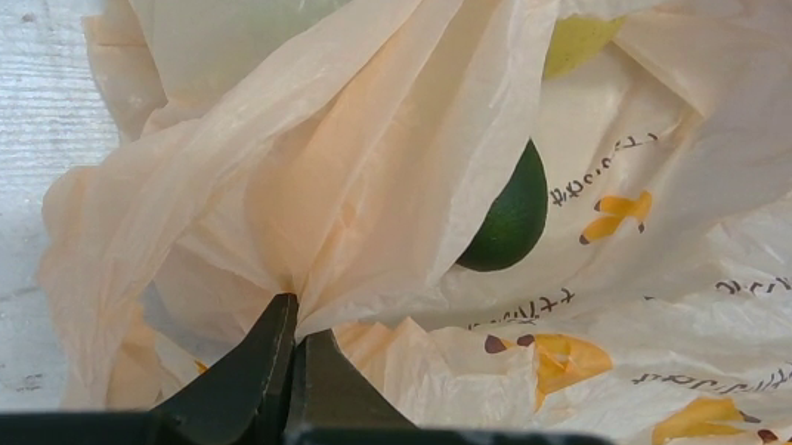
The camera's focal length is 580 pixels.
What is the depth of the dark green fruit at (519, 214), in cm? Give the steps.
Real size ~ 5.0 cm
Opposite edges: (485, 271), (545, 172)
Size in pixels = sqrt((545 - 485)**2 + (271 - 172)**2) = 116 px
Distance from the camera = focal length * real size / size in pixels = 580 * 5.0 / 116 = 25.0 cm
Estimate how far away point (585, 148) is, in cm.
29.6
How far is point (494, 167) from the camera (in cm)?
14.7
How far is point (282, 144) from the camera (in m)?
0.156
